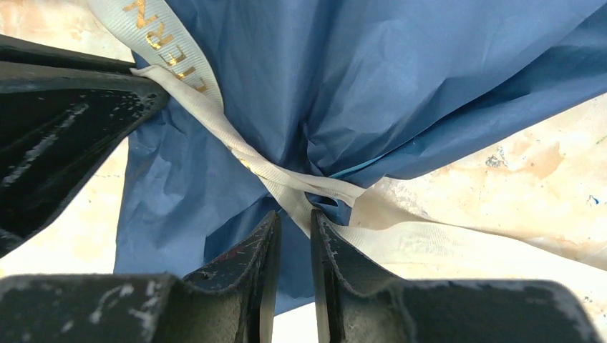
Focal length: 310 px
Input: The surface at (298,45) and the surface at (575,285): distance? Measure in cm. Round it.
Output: 21 cm.
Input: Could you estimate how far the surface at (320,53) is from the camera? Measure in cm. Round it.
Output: 13 cm.
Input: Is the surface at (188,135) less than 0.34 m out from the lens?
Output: Yes.
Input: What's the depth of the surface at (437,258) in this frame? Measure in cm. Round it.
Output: 19 cm.
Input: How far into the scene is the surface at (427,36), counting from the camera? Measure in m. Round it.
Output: 0.12 m.
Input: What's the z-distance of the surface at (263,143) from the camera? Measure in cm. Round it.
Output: 14 cm.
